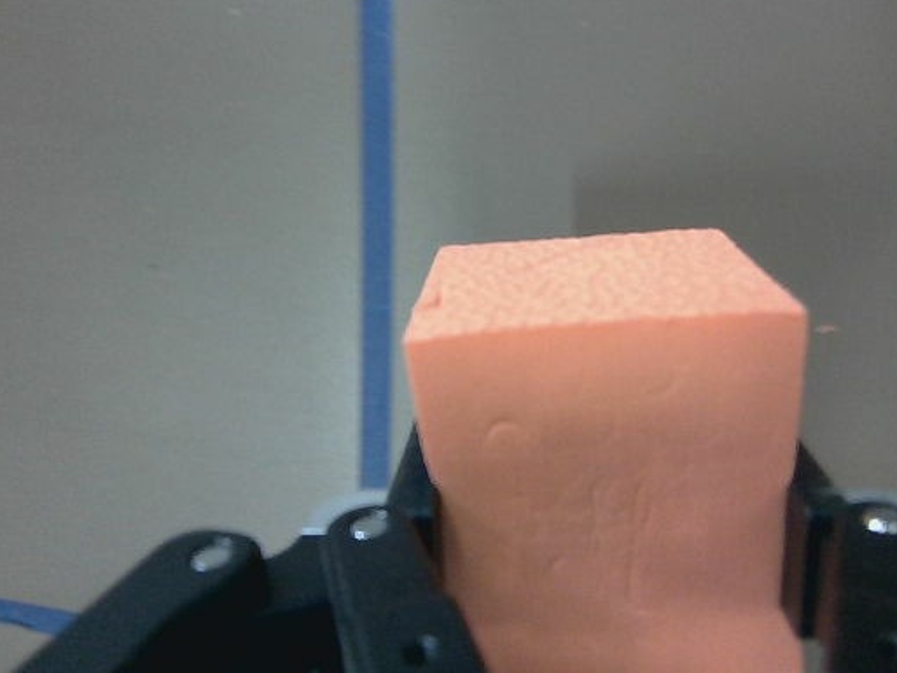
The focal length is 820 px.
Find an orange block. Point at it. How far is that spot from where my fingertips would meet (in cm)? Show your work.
Where the fingertips would meet: at (599, 449), depth ~ 15.9 cm
Orange block: at (605, 380), depth ~ 11.6 cm
Forward = object depth - fingertip depth = 11.6 - 15.9 = -4.3 cm
Right of the fingertips ~ -0.2 cm
Down from the fingertips ~ -2.0 cm
Distance = sqrt(forward**2 + right**2 + down**2) = sqrt((-4.3)**2 + (-0.2)**2 + (-2.0)**2) = 4.7 cm
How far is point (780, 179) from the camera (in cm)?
21.9
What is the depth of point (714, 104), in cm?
21.8
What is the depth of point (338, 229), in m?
0.236
